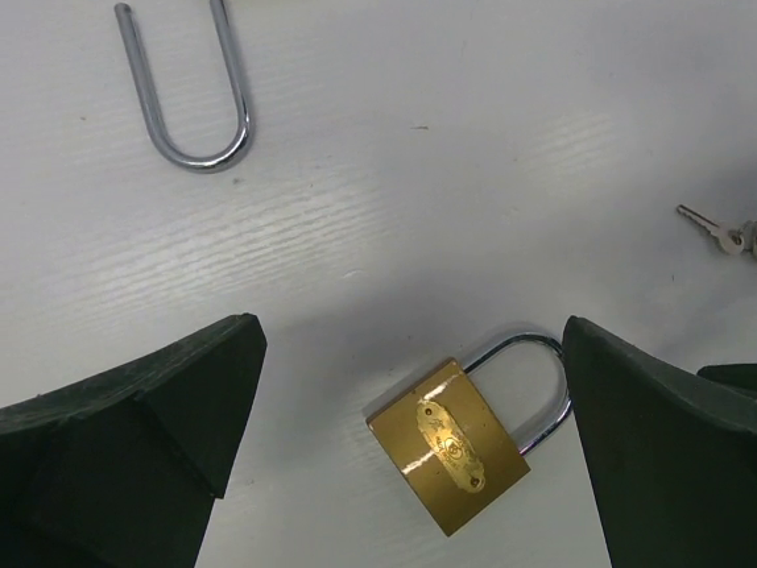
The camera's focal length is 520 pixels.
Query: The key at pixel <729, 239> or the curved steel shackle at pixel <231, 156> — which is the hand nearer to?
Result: the curved steel shackle
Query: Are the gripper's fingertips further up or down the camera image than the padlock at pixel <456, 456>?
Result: up
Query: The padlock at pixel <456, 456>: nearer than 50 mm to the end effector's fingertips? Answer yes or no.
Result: no
